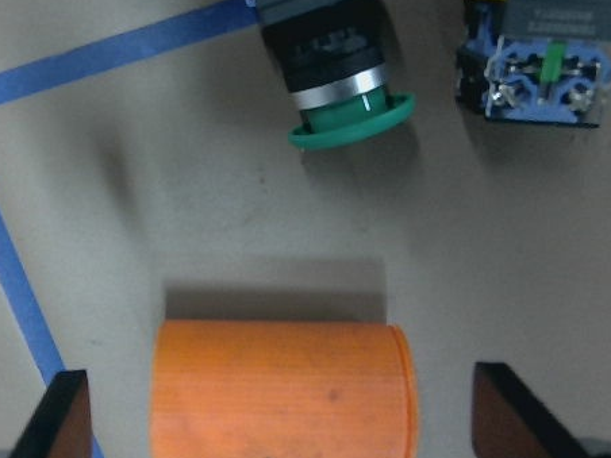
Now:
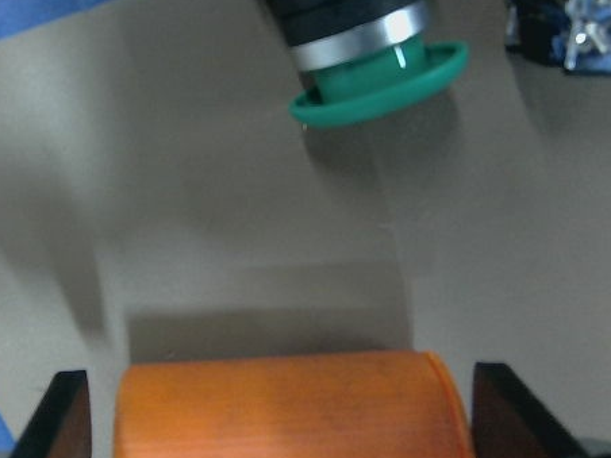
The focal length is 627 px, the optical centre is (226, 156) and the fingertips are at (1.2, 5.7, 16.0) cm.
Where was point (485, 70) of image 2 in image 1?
[440, 114]
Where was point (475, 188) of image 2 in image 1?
[433, 202]
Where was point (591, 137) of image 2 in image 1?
[524, 167]
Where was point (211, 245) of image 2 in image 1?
[230, 235]
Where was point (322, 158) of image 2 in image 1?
[316, 173]
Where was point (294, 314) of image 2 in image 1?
[292, 292]
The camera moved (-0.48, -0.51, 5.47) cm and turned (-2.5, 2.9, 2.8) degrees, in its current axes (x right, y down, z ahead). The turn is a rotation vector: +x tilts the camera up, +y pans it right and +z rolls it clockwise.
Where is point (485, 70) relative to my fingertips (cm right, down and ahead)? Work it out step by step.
Same point in image 1: (440, 114)
Lens distortion: small
With the camera's turn undone = (440, 114) rotated by (2.5, -2.9, -2.8) degrees = (403, 78)
Parallax in x = 403 - 485 = -82 px
Pixels from centre = 403 - 226 = 177 px
Depth = (focal length * move right - pixels from centre * move ahead) / parallax = (627 * (-0.48) - 177 * 5.47) / (-82) = (-300.96 - 968.19) / (-82) = -1269.15 / (-82) = 15.5 cm
Right of the camera = (x - centre x) * depth / focal length = (485 - 226) * 15.5 / 627 = 6.4 cm
Down from the camera = (y - centre y) * depth / focal length = (70 - 156) * 15.5 / 627 = -2.1 cm
Offset = (right, down, depth) - fingertips = (6.4, -2.1, 15.5) - (1.2, 5.7, 16.0) = (5.2, -7.8, -0.5) cm
Is that point where the fingertips would close? no
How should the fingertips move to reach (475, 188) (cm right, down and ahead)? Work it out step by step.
Same point in image 1: (433, 202)
Lens distortion: small
With the camera's turn undone = (433, 202) rotated by (2.5, -2.9, -2.8) degrees = (399, 165)
Parallax in x = 399 - 475 = -76 px
Pixels from centre = 399 - 226 = 173 px
Depth = (focal length * move right - pixels from centre * move ahead) / parallax = (627 * (-0.48) - 173 * 5.47) / (-76) = (-300.96 - 946.31) / (-76) = -1247.27 / (-76) = 16.4 cm
Right of the camera = (x - centre x) * depth / focal length = (475 - 226) * 16.4 / 627 = 6.5 cm
Down from the camera = (y - centre y) * depth / focal length = (188 - 156) * 16.4 / 627 = 0.8 cm
Offset = (right, down, depth) - fingertips = (6.5, 0.8, 16.4) - (1.2, 5.7, 16.0) = (5.3, -4.9, 0.4) cm
Is that point where the fingertips would close? no
